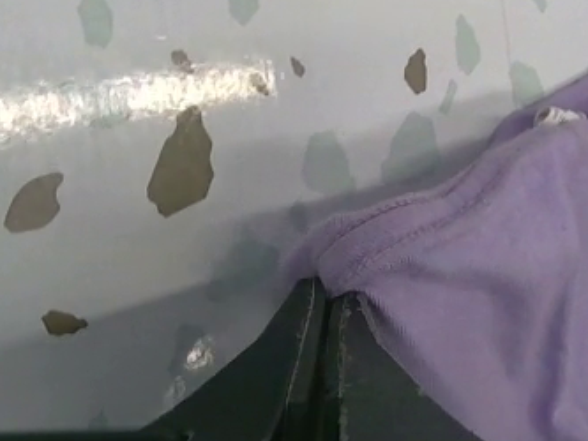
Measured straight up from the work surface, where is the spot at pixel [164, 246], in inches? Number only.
0.0

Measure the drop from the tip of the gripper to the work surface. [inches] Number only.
1.1

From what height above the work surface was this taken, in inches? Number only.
6.0

